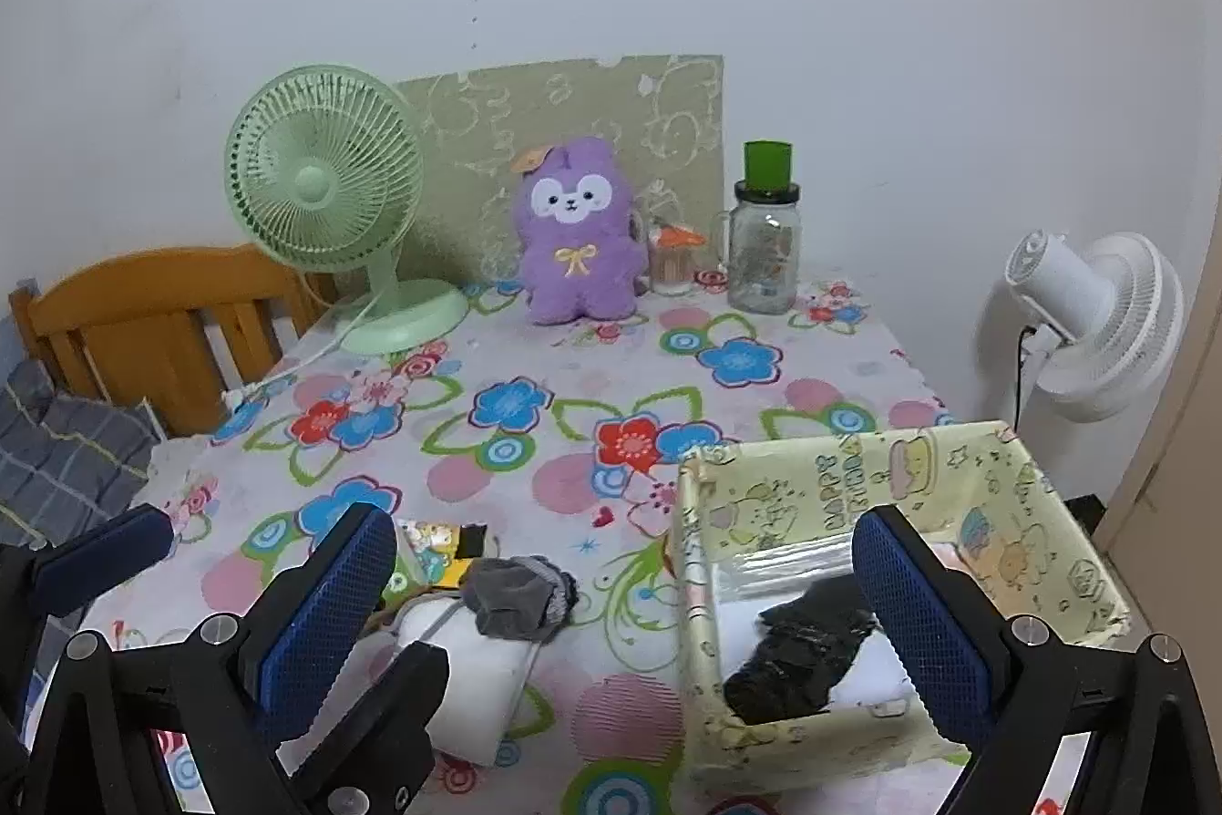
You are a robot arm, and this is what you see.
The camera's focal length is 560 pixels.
### Cutting the print down the middle and keeping only the right piece, would you still have most of the white floor fan?
yes

### With columns numbered from the right edge, is the column shift that would bring the white floor fan to the centre positive or negative?
positive

